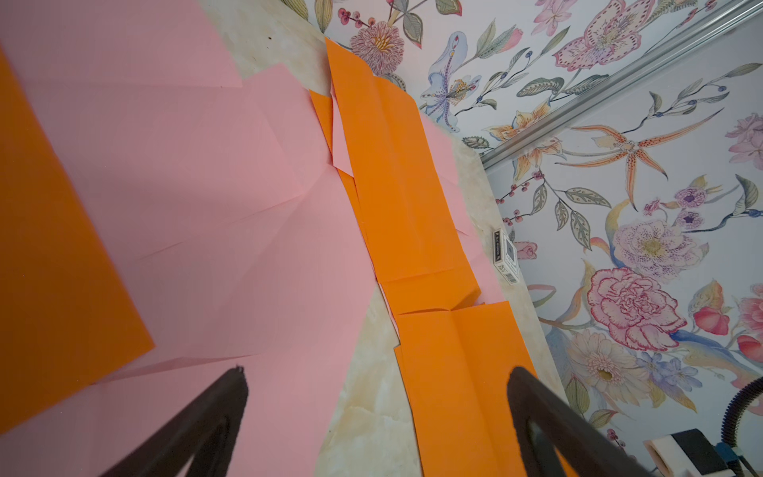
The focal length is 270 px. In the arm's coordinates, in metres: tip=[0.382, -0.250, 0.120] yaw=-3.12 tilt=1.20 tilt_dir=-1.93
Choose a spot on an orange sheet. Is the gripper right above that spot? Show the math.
Orange sheet: pixel (72, 333)
Where the gripper would land: (254, 398)
Offset right in the picture ≈ -0.088 m
Offset up in the picture ≈ 0.020 m
Picture right, in the arm's axes = (cos(yaw), sin(yaw)) = (cos(-3.12), sin(-3.12)) = (-1.000, -0.022)
Picture up, in the arm's axes = (-sin(yaw), cos(yaw)) = (0.022, -1.000)
Move = offset right × picture right + offset up × picture up = -0.088 × (-1.000, -0.022) + 0.020 × (0.022, -1.000) = (0.088, -0.018) m
Goal = tip + move = (0.382, -0.250) + (0.088, -0.018) = (0.470, -0.268) m
Length of the move = √(0.088² + (-0.018)²) = 0.090 m
Lined up (within 0.02 m)? 0.090 ≥ 0.02, so no
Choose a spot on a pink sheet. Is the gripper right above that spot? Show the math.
Pink sheet: pixel (136, 42)
Where the gripper would land: (254, 398)
Offset right in the picture ≈ -0.135 m
Offset up in the picture ≈ 0.195 m
Picture right, in the arm's axes = (cos(yaw), sin(yaw)) = (cos(-3.12), sin(-3.12)) = (-1.000, -0.022)
Picture up, in the arm's axes = (-sin(yaw), cos(yaw)) = (0.022, -1.000)
Move = offset right × picture right + offset up × picture up = -0.135 × (-1.000, -0.022) + 0.195 × (0.022, -1.000) = (0.139, -0.192) m
Goal = tip + move = (0.382, -0.250) + (0.139, -0.192) = (0.521, -0.442) m
Length of the move = √(0.139² + (-0.192)²) = 0.237 m
Lined up (within 0.02 m)? 0.237 ≥ 0.02, so no
